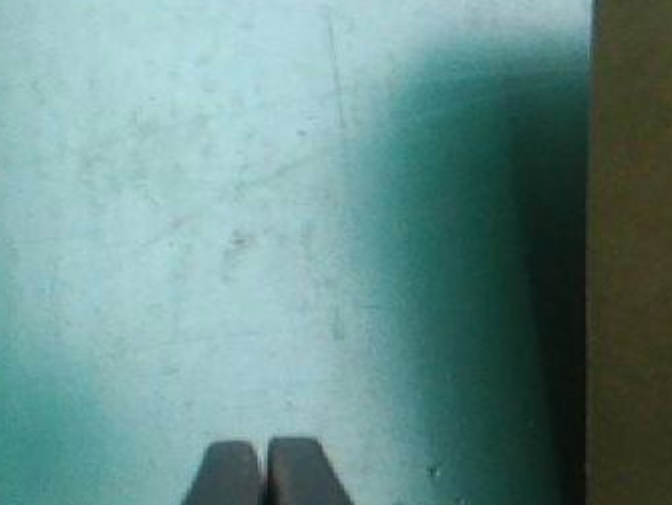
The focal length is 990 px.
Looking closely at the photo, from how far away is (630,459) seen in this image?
0.795 feet

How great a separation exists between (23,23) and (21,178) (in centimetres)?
3.8

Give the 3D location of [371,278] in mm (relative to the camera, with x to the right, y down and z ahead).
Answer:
(9, 7, 261)

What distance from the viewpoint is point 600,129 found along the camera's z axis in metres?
0.234

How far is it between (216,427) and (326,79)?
0.095m

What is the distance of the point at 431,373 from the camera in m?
0.264

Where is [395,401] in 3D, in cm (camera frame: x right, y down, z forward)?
(1.5, 3.9, 26.0)

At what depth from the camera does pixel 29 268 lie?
23.2 centimetres

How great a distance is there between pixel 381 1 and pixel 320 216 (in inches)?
2.43

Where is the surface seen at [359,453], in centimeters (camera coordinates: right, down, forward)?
(0.6, 5.1, 25.5)

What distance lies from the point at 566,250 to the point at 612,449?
58 mm

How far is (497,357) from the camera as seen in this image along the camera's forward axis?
0.889 ft

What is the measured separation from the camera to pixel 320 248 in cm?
25.7

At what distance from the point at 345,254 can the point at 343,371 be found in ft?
0.099

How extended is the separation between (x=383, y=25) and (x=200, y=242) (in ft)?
0.257

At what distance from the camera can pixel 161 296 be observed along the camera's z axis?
24.2cm

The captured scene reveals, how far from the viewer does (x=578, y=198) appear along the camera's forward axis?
284 millimetres

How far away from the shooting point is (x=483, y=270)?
27.2 cm
